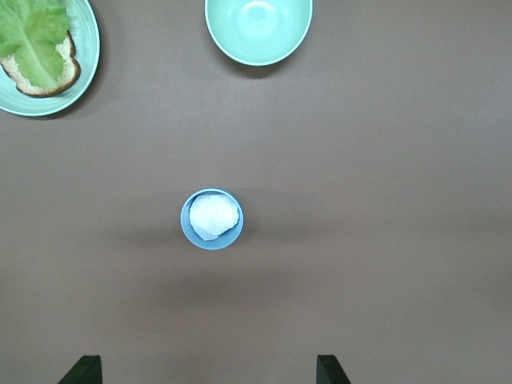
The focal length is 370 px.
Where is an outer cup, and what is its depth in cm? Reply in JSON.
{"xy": [233, 232], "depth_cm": 49.3}
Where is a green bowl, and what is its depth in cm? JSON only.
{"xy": [259, 30], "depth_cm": 50.2}
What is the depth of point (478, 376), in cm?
63.8
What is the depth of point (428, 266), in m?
0.591
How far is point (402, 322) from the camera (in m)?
0.612
